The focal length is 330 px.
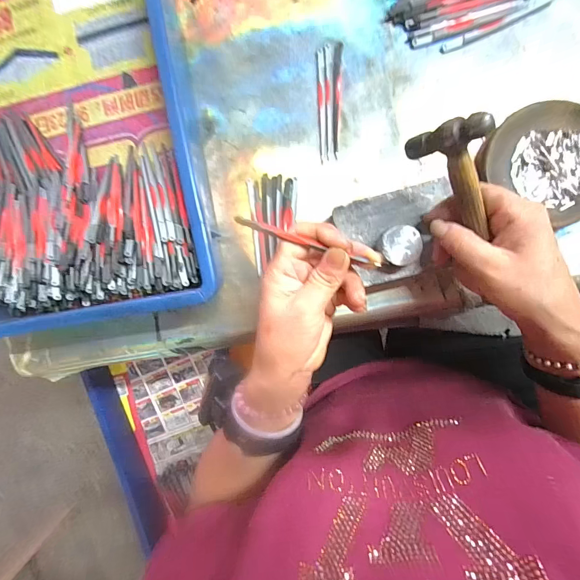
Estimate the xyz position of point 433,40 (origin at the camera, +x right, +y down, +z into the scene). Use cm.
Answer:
(13.8, -23.8, 31.9)

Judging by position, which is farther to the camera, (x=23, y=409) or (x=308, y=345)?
(x=23, y=409)

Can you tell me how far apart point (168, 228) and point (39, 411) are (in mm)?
1045

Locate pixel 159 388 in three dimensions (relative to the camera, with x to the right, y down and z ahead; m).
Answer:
(-0.273, 0.208, 0.690)

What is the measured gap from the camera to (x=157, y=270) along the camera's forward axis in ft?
1.069

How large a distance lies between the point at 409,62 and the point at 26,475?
4.782 ft

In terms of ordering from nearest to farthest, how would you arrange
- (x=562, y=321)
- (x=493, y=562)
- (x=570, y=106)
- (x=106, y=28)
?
(x=493, y=562) → (x=562, y=321) → (x=570, y=106) → (x=106, y=28)

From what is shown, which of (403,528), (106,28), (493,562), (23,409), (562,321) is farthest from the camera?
(23,409)

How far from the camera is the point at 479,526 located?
192 millimetres

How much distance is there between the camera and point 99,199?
0.343 metres

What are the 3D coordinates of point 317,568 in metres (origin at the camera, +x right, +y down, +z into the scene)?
(0.016, 0.166, 0.189)

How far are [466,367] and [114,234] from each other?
484 mm

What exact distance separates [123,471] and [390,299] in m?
0.652

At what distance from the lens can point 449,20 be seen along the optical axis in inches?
12.26

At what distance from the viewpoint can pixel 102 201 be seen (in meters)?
0.343

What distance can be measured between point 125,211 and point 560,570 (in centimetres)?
41.1

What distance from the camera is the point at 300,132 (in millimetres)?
346

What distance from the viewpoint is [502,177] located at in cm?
31.1

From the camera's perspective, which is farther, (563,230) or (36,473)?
(36,473)

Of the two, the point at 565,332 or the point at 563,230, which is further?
the point at 563,230

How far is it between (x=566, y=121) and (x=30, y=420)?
55.05 inches

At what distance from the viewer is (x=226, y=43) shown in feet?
1.151

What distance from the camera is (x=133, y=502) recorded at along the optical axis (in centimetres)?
65.5
